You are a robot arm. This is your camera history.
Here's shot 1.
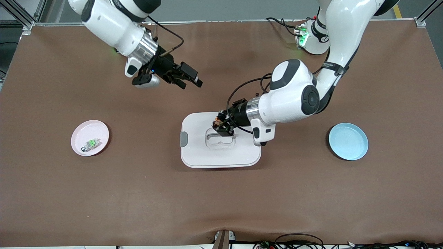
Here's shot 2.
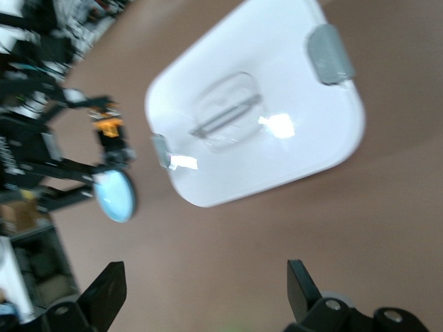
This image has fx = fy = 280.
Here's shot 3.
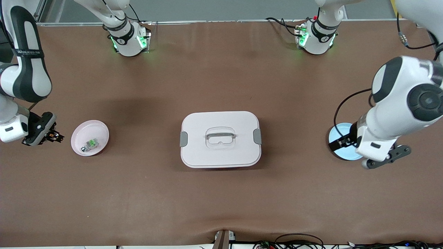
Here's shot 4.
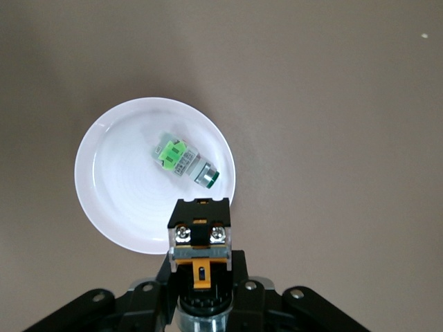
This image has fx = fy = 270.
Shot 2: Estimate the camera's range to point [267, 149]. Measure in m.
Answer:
0.380
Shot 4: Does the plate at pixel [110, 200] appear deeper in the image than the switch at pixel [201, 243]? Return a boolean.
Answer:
true
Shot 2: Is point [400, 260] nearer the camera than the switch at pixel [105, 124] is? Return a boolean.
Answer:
false
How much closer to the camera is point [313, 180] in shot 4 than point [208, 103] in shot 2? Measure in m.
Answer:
0.083
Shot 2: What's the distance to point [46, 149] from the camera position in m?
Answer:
0.311
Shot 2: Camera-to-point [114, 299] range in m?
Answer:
0.134
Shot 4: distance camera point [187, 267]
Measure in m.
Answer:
0.122
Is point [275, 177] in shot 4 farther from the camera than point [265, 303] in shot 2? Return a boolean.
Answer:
false
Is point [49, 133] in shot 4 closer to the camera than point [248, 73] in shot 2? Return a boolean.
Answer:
true
